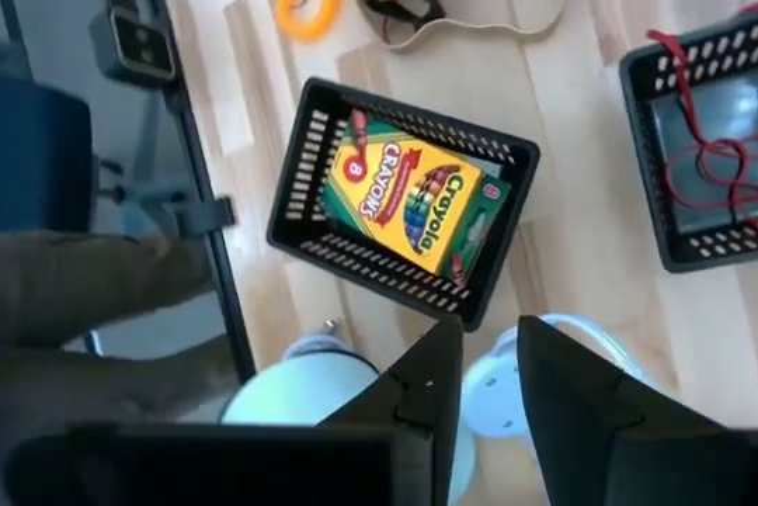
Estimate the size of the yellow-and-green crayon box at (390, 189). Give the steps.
True span: about 11.1 cm
Endpoints: (333, 166), (487, 230)
Apparent span = sqrt((487 - 333)^2 + (230 - 166)^2) = 167 px
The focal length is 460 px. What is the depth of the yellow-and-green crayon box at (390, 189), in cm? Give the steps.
Depth = focal length * true span / apparent span = 460 * 11.1 / 167 = 30.6 cm
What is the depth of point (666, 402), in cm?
6.4
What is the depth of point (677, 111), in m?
0.265
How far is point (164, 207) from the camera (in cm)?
135.1
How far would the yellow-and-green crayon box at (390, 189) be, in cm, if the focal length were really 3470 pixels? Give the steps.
Depth = focal length * true span / apparent span = 3470 * 11.1 / 167 = 230.6 cm
